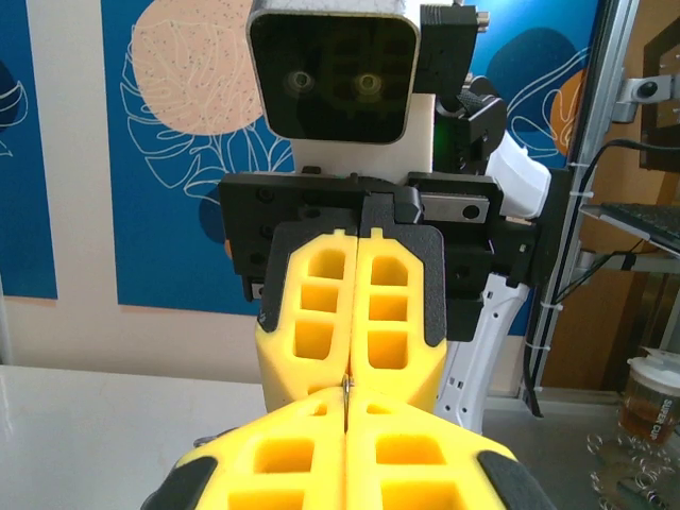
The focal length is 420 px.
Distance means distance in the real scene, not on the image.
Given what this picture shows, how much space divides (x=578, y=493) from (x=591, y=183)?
0.480 metres

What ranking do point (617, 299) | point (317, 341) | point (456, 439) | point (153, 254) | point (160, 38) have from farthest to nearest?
point (617, 299), point (153, 254), point (160, 38), point (317, 341), point (456, 439)

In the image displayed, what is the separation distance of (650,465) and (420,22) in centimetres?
82.0

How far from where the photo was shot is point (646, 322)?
1.017m

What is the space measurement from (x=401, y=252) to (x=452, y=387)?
1.232 feet

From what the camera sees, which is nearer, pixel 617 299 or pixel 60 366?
pixel 60 366

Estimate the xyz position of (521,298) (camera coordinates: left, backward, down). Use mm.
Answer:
(-192, -443, 46)

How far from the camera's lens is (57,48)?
0.656 metres

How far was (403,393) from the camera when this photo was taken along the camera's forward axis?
0.100 metres

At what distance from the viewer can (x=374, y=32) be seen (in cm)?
10.5

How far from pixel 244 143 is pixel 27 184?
390 millimetres

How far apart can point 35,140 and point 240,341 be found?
1.615 ft

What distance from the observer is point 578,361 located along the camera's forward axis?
3.417 ft

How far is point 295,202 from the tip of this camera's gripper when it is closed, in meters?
0.077

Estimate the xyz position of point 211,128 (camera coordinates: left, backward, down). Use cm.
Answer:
(21.3, -68.8, -20.9)

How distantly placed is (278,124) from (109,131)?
684 millimetres

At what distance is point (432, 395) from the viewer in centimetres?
10.8

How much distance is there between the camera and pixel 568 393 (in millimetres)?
845

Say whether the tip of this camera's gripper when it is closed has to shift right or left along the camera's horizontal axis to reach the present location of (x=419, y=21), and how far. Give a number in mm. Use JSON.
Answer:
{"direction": "right", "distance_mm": 18}

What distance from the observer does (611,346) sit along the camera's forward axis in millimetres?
1039

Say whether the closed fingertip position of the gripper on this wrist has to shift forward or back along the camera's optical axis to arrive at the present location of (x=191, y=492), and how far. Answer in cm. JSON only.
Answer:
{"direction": "back", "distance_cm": 3.6}

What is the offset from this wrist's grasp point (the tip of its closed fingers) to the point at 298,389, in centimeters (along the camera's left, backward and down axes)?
(1.2, -0.7, -0.2)

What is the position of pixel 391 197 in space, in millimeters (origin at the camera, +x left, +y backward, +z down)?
(-18, -145, -20)

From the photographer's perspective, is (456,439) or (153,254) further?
(153,254)

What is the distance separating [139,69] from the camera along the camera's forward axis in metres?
0.664

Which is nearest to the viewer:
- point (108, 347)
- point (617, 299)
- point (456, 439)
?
point (456, 439)

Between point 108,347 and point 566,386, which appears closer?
point 108,347
